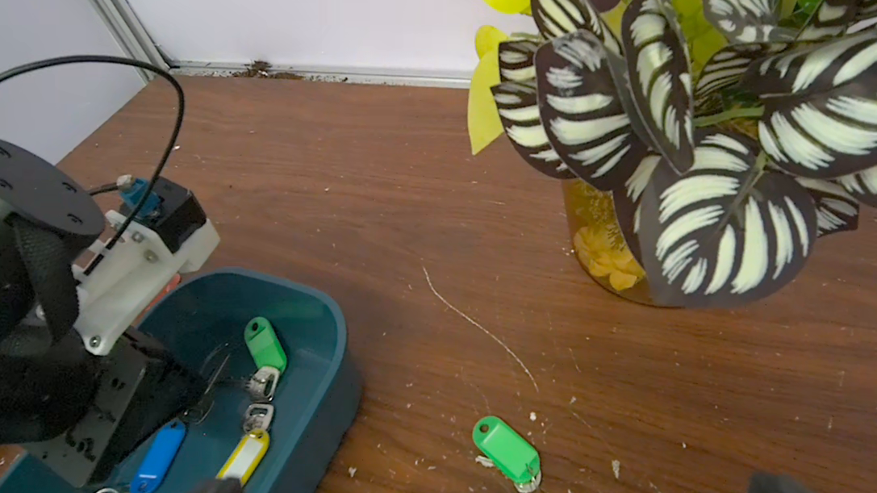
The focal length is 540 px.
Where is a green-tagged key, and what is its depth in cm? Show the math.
Pixel: (503, 446)
Edge pixels: (479, 420), (539, 482)
Span in the image = sqrt((539 - 479)**2 + (482 - 420)**2) = 86 px
Actual span ~ 5.3 cm
Depth = focal length * actual span / span in the image = 540 * 5.3 / 86 = 33.3 cm
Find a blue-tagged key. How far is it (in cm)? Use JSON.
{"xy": [143, 483], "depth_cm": 36.8}
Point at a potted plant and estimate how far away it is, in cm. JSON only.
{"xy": [740, 86], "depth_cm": 19.7}
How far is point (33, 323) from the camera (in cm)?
23.6
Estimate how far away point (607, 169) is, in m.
0.197
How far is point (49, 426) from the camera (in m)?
0.268
